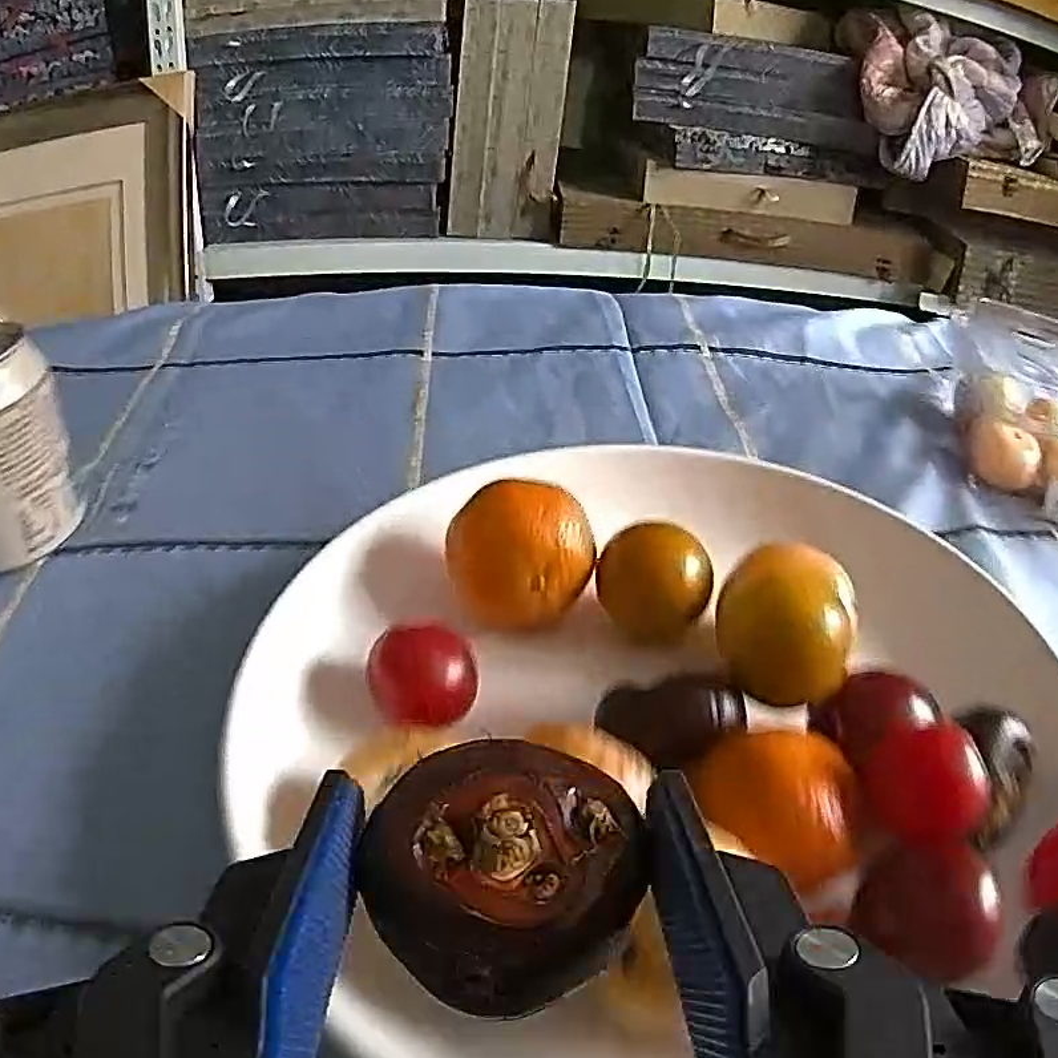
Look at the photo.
Prompt: A helper must lay a rope straight from the camera to one object. Which requires the shortest rope, the small round brown fruit at (505, 857) or the bigger pale orange fruit at (520, 552)?
Options: the small round brown fruit | the bigger pale orange fruit
Response: the small round brown fruit

Prompt: Scanning the photo bottom row first and moving up, which gets encountered earlier, the small round brown fruit at (505, 857) or the bigger pale orange fruit at (520, 552)?
Options: the small round brown fruit | the bigger pale orange fruit
Response: the small round brown fruit

